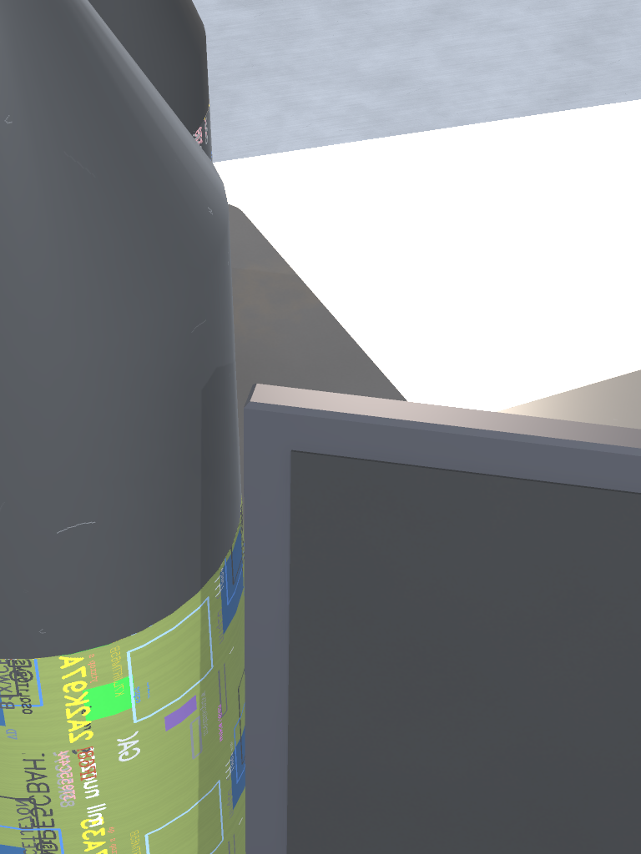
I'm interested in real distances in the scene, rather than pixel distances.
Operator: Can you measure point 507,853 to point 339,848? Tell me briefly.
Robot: ~0.036 m
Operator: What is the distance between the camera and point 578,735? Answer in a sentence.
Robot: It's about 0.428 m away.
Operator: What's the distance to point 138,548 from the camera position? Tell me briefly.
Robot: About 0.431 m.
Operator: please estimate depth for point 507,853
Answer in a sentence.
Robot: The camera is 0.450 m from point 507,853.
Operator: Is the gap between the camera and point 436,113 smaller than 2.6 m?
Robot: Yes.
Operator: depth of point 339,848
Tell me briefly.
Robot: Maybe 0.458 m.
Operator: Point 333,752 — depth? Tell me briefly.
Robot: Roughly 0.443 m.
